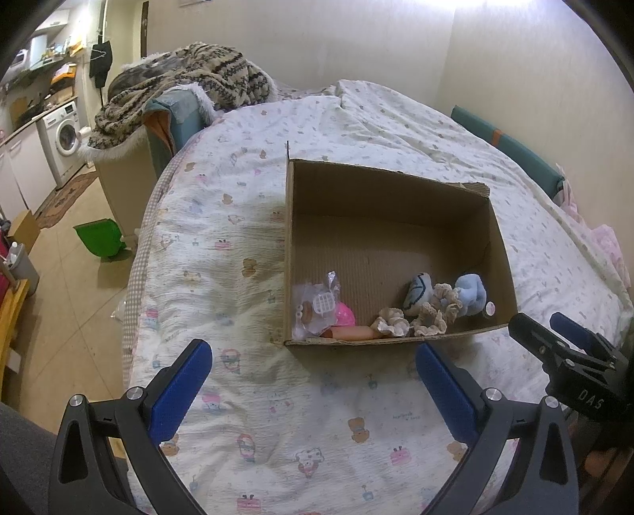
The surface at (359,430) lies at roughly 19.9 centimeters from the camera.
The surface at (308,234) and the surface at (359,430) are 24.9 centimeters apart.
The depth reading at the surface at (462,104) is 125.6 centimeters.
